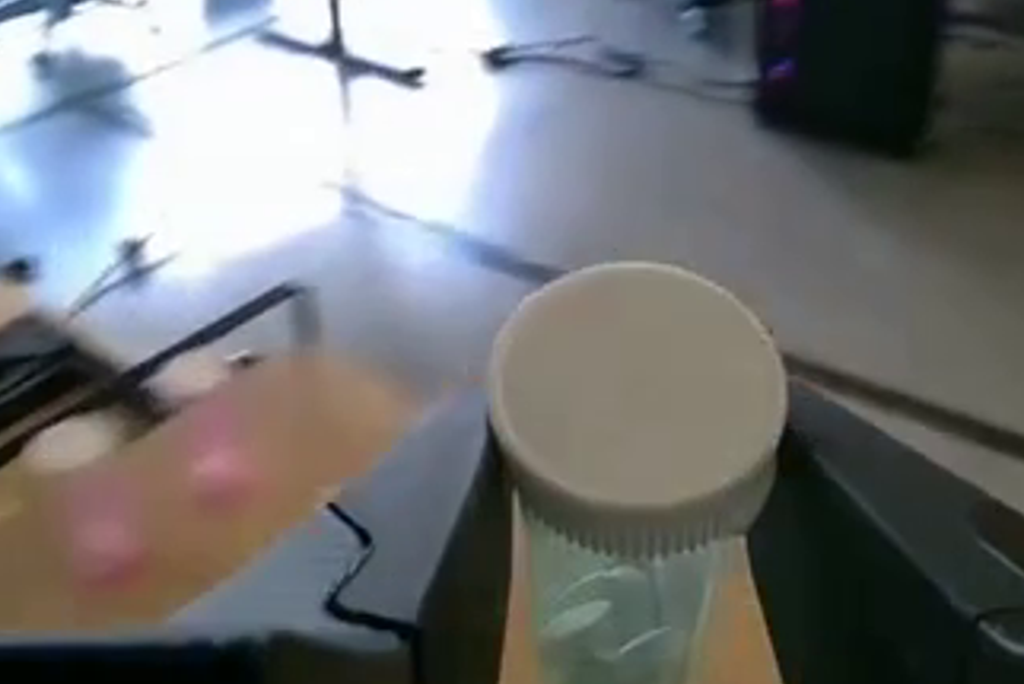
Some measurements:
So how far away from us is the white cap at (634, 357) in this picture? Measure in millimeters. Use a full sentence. The white cap at (634, 357) is at a depth of 90 millimetres.
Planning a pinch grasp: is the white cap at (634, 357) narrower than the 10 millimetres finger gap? no
